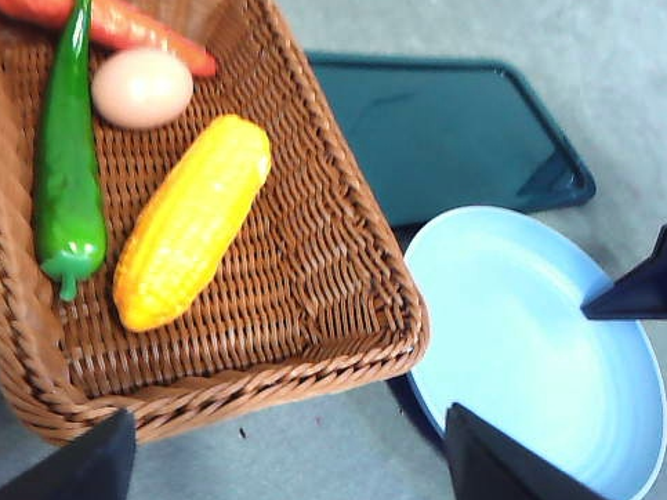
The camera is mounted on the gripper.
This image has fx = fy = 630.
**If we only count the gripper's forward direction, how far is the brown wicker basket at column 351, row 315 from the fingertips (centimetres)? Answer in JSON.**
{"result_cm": 20.4}

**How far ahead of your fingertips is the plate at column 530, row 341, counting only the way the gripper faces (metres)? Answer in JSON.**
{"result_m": 0.280}

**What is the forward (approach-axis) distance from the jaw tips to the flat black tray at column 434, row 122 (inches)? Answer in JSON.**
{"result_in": 16.6}

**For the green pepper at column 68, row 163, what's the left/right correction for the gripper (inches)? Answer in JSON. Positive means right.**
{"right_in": -4.4}

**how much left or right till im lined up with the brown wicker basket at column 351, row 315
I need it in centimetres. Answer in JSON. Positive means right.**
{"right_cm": 3.1}

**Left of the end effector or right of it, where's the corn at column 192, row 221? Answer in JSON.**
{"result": "left"}

